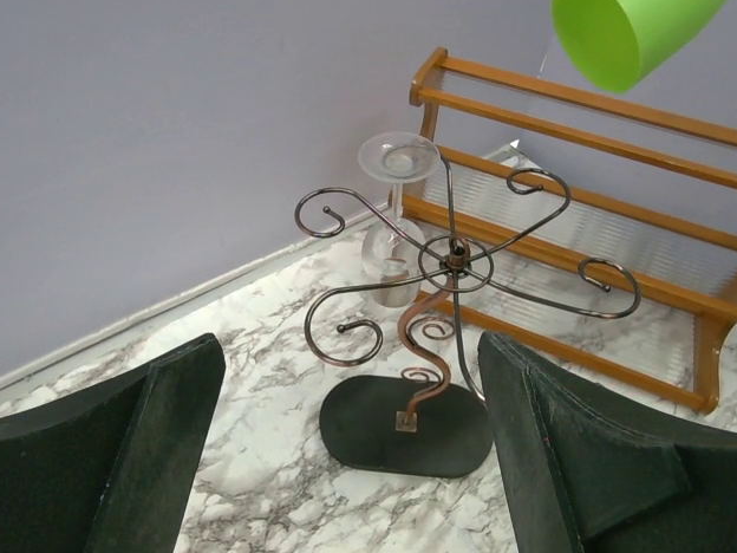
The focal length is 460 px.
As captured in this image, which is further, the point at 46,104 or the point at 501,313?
the point at 501,313

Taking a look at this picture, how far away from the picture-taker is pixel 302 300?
0.712 m

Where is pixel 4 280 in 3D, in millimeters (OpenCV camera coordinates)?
(-424, 5, 536)

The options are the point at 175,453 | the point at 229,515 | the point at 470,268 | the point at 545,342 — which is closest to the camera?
the point at 175,453

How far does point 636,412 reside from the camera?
0.266 feet

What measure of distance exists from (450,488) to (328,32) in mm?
576

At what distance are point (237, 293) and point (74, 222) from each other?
0.797ft

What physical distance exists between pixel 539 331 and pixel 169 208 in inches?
21.63

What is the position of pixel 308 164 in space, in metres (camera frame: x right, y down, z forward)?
(-0.090, -0.168, 0.702)

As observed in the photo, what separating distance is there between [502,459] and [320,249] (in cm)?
67.2

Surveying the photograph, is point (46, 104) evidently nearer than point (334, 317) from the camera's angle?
Yes

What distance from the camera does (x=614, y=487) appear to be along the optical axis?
0.223 feet

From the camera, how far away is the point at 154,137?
0.534m

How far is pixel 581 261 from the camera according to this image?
1.872ft

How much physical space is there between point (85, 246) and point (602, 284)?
67.1 cm

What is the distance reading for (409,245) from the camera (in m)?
0.394

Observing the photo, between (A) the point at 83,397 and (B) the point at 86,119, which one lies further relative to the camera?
(B) the point at 86,119

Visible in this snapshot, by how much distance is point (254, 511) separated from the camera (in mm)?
523

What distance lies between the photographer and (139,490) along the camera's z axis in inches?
3.73

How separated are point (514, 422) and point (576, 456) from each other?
35 millimetres

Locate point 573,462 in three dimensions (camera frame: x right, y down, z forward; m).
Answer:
(0.037, 0.034, 0.082)

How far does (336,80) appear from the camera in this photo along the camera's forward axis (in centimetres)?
63.4

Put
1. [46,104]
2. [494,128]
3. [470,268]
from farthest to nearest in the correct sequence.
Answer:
[494,128]
[46,104]
[470,268]
